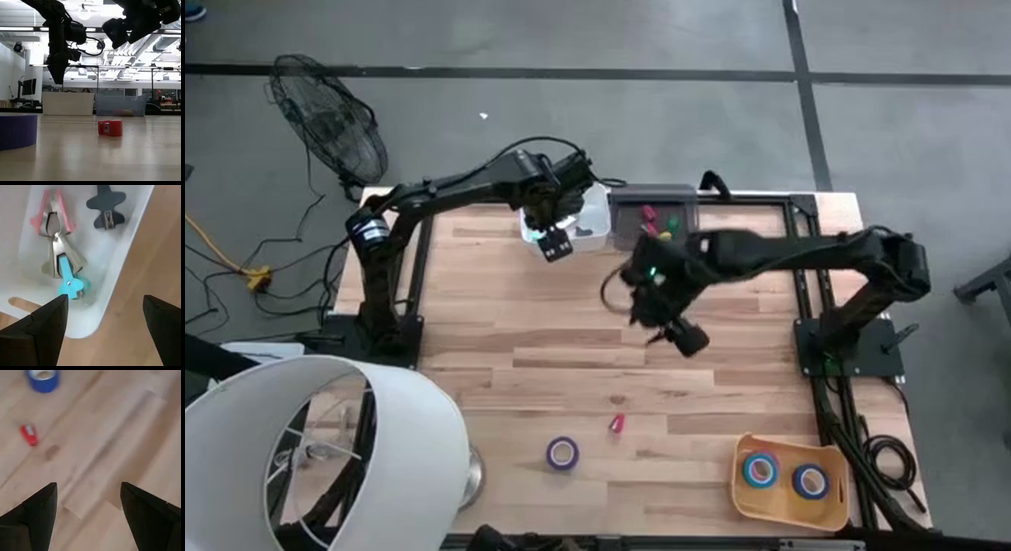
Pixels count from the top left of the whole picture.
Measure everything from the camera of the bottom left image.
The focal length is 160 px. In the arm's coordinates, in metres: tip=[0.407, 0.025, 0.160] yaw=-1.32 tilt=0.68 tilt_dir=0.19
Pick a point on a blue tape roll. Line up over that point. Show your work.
Blue tape roll: pixel (43, 379)
Going straight down, the gripper lands at: (77, 503)
Gap right in the image ≈ -0.068 m
Gap up in the image ≈ 0.227 m
Image right, in the arm's axes = (cos(yaw), sin(yaw)) = (cos(-1.32), sin(-1.32)) = (0.248, -0.969)
Image up, in the arm's axes = (-sin(yaw), cos(yaw)) = (0.969, 0.248)
Move = gap right × image right + gap up × image up = -0.068 × (0.248, -0.969) + 0.227 × (0.969, 0.248) = (0.203, 0.122) m
New position = tip + move = (0.407, 0.025) + (0.203, 0.122) = (0.610, 0.147) m
Distance to move = √(0.203² + 0.122²) = 0.237 m
Lined up to begin with (within 0.02 m)? 0.237 ≥ 0.02, so no
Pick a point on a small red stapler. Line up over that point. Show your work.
Small red stapler: pixel (28, 434)
Going straight down, the gripper lands at: (77, 503)
Gap right in the image ≈ -0.084 m
Gap up in the image ≈ 0.112 m
Image right, in the arm's axes = (cos(yaw), sin(yaw)) = (cos(-1.32), sin(-1.32)) = (0.248, -0.969)
Image up, in the arm's axes = (-sin(yaw), cos(yaw)) = (0.969, 0.248)
Move = gap right × image right + gap up × image up = -0.084 × (0.248, -0.969) + 0.112 × (0.969, 0.248) = (0.088, 0.109) m
New position = tip + move = (0.407, 0.025) + (0.088, 0.109) = (0.495, 0.134) m
Distance to move = √(0.088² + 0.109²) = 0.140 m
Lined up to begin with (within 0.02 m)? 0.140 ≥ 0.02, so no
